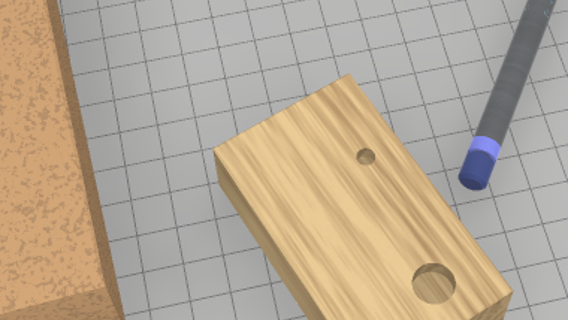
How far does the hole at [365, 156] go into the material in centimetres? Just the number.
0.5
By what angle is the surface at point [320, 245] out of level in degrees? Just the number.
0
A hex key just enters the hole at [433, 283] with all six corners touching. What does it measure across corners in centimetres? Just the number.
1.1
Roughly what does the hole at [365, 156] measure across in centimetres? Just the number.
0.5
